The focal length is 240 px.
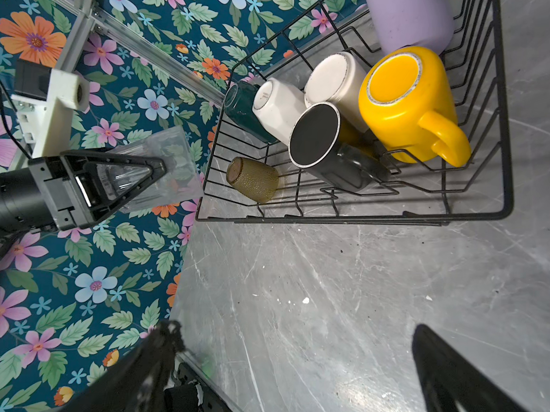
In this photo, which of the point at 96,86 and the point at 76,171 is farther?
the point at 96,86

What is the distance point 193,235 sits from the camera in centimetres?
73.0

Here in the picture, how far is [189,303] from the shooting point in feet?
2.11

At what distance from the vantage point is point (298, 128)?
305 mm

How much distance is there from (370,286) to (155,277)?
675 mm

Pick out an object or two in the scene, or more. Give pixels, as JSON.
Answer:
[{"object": "black wire dish rack", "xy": [505, 141]}]

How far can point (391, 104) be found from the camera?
0.697ft

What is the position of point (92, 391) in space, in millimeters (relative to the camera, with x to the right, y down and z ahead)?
(-50, 48, 71)

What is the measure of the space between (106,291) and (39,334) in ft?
0.46

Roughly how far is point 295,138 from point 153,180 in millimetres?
169

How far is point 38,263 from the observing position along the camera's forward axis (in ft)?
1.99

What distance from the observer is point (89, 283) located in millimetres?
667

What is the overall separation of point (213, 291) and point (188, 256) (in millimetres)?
183

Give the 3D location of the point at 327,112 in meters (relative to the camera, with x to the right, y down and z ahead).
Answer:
(0.063, -0.102, 0.272)

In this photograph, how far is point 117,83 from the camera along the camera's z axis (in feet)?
2.32

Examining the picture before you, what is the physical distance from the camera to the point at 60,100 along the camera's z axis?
244 mm

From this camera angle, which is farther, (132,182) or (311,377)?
(311,377)

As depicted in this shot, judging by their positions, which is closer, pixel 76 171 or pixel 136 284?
pixel 76 171
